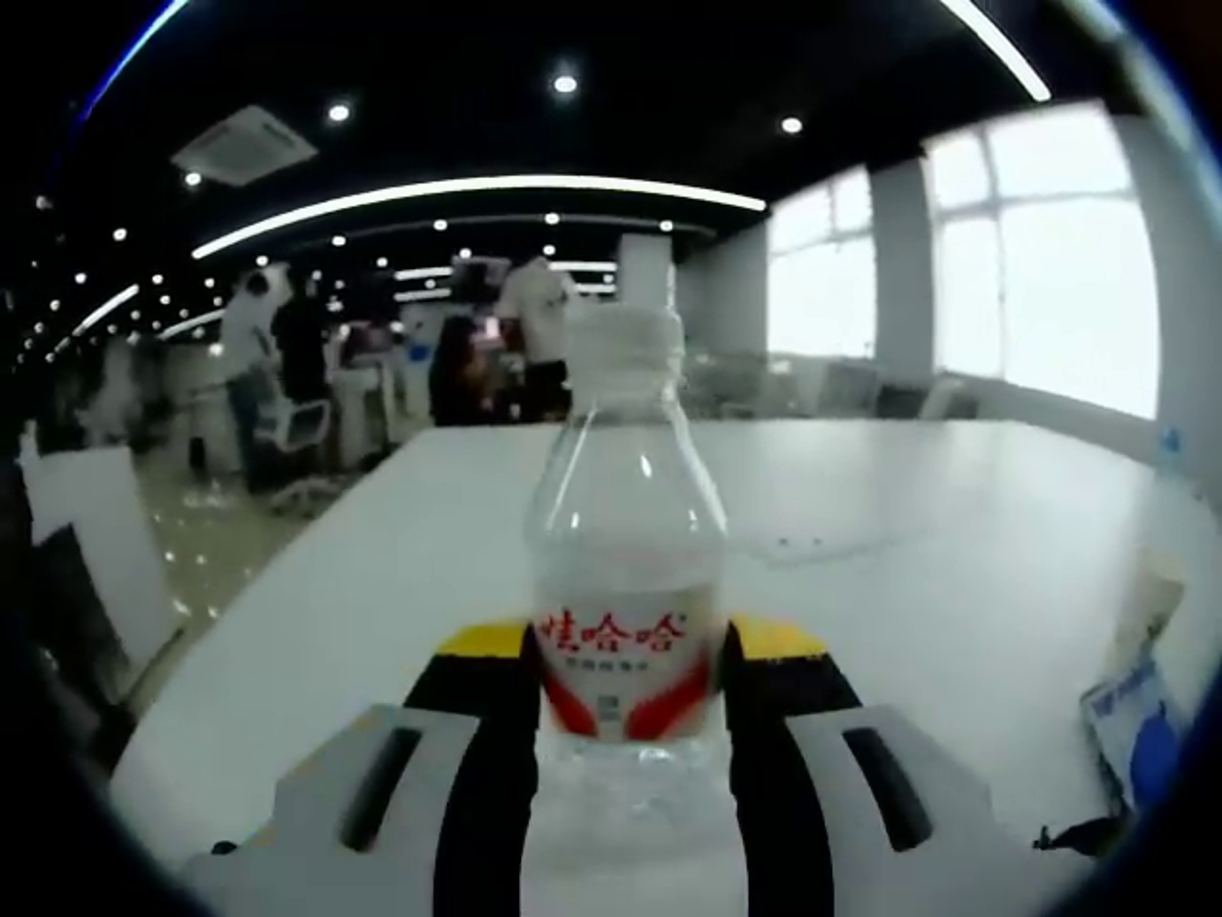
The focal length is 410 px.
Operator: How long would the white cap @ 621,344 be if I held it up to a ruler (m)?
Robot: Approximately 0.027 m
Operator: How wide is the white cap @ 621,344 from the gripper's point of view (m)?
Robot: Approximately 0.019 m
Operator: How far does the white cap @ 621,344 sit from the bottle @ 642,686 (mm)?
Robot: Approximately 80 mm
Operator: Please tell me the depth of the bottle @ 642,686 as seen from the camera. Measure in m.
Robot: Approximately 0.084 m
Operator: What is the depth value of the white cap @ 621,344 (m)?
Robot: Approximately 0.090 m
